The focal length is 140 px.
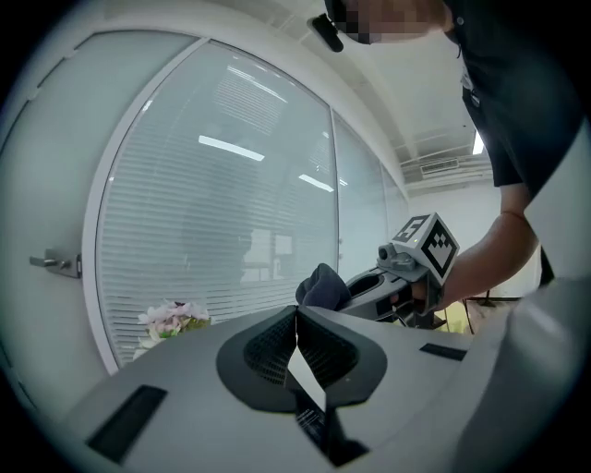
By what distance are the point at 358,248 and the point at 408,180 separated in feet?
10.07

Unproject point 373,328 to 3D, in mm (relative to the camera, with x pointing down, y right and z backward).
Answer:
(49, 42, -62)

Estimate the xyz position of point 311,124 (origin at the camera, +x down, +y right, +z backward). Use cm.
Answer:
(-76.0, 10.8, -78.1)

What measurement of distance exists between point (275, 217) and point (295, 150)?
1.318 ft

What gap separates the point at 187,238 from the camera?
38.3 centimetres

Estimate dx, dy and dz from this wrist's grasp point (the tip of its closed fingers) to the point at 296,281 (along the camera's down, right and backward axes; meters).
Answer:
(0.151, -0.001, -0.530)

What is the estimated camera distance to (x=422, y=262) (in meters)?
0.13

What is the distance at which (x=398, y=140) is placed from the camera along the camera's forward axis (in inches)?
84.57

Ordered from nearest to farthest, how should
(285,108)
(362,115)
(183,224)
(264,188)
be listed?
1. (183,224)
2. (264,188)
3. (285,108)
4. (362,115)

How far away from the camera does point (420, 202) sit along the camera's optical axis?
257.5 cm

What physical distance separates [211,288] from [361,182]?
1334 mm

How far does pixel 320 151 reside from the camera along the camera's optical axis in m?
0.81

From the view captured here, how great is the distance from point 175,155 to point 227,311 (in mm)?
580

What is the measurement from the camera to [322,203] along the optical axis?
30.72 inches

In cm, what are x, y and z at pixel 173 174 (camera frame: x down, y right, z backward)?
(-21.0, -40.2, -35.0)

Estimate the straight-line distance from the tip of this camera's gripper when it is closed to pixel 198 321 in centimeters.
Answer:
35.9

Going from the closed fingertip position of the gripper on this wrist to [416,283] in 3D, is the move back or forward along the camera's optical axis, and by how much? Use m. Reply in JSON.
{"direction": "forward", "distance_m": 0.021}

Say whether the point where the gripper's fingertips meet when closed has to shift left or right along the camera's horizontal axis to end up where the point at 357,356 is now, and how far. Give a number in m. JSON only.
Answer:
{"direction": "right", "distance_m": 0.018}

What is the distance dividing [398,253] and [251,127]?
0.72 metres

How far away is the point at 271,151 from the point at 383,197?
5.037ft

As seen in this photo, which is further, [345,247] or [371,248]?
[371,248]

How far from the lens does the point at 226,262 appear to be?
0.46 meters

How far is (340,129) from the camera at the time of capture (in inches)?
40.96

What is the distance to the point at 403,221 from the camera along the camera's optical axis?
2.19m

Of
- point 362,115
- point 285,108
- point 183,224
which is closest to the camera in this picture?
point 183,224

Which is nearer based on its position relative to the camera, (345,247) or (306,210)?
(306,210)

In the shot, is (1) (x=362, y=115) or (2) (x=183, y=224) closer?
(2) (x=183, y=224)
